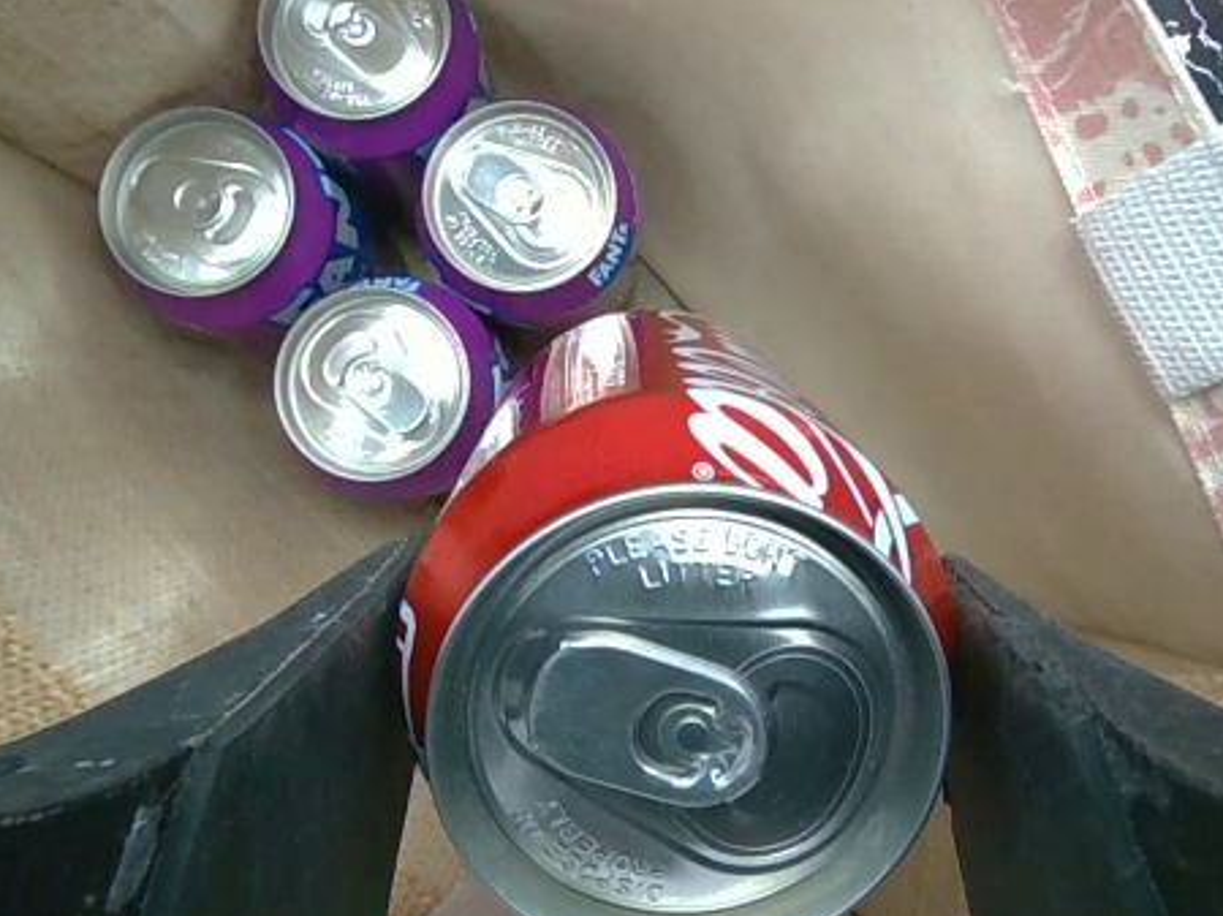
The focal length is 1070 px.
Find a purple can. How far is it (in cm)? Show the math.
Location: (390, 381)
Endpoints: (335, 482), (434, 285)
Span in the image = √((434 - 335)² + (482 - 285)²) = 220 px
Physical span ≈ 6.1 cm
Distance from the camera = focal length · physical span / span in the image = 1070 · 6.1 / 220 = 29.7 cm
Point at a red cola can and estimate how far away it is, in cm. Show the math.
Location: (678, 607)
Endpoints: (462, 481), (896, 861)
Span in the image = √((896 - 462)² + (861 - 481)²) = 577 px
Physical span ≈ 6.2 cm
Distance from the camera = focal length · physical span / span in the image = 1070 · 6.2 / 577 = 11.5 cm
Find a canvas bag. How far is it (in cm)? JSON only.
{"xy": [879, 74], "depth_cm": 22.7}
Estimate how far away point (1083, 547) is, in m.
0.246
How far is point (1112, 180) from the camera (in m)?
0.189
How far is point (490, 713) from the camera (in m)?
0.107
